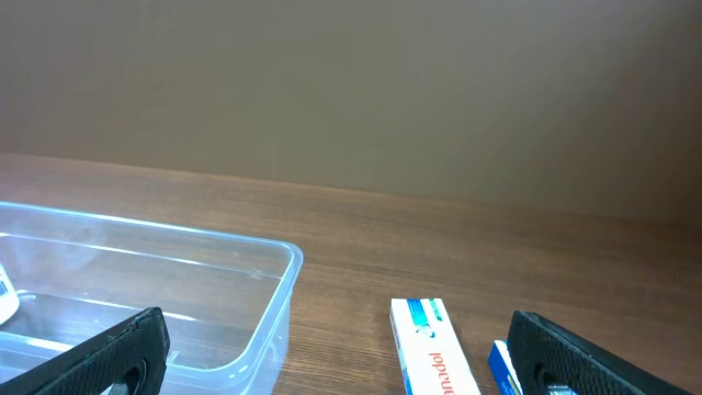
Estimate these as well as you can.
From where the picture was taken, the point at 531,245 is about 51.1 cm away.
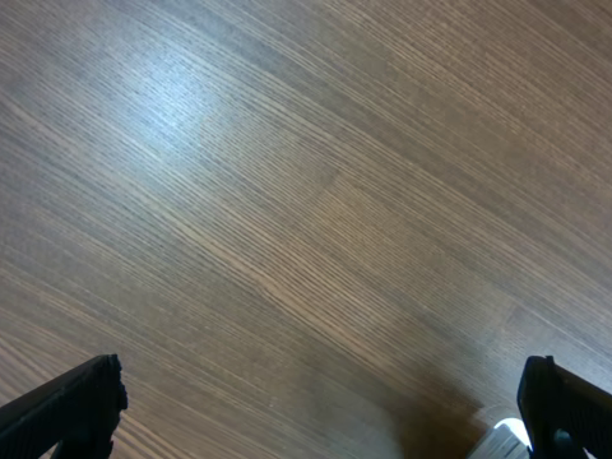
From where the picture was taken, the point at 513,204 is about 29.4 cm away.
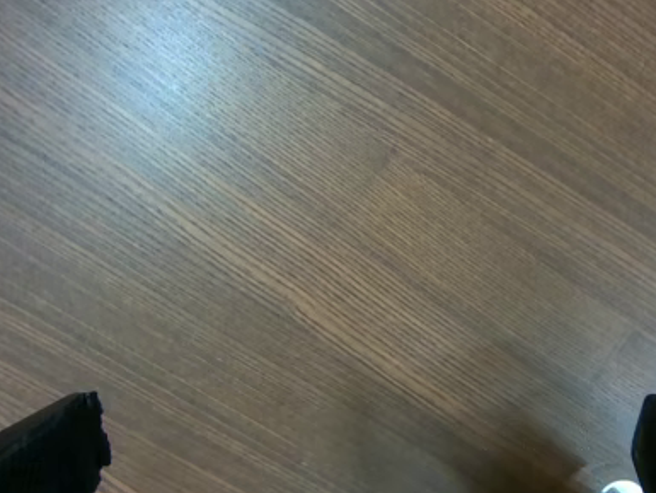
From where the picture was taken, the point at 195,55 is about 28.2 cm away.
